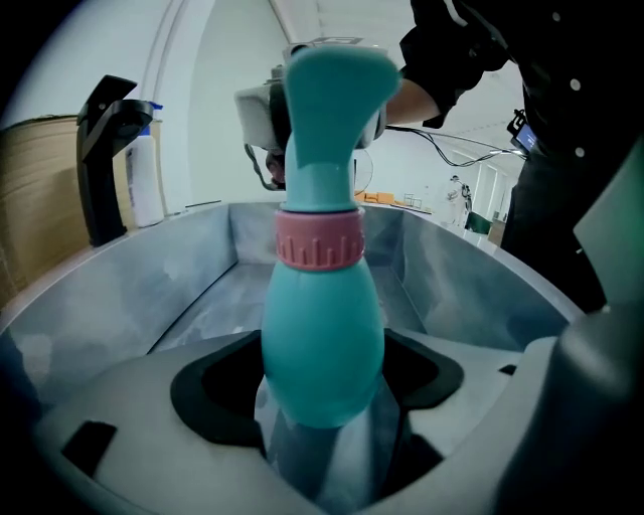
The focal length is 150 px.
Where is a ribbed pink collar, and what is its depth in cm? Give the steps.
Position in the image: (318, 238)
Edges: (319, 213), (321, 271)
Size in pixels = √((321 − 319)² + (271 − 213)²) = 58 px
Real size ≈ 1.9 cm
Distance = focal length × real size ÷ size in pixels = 150 × 1.9 ÷ 58 = 4.9 cm
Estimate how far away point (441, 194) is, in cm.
325.9
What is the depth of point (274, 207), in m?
0.270
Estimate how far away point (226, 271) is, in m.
0.281
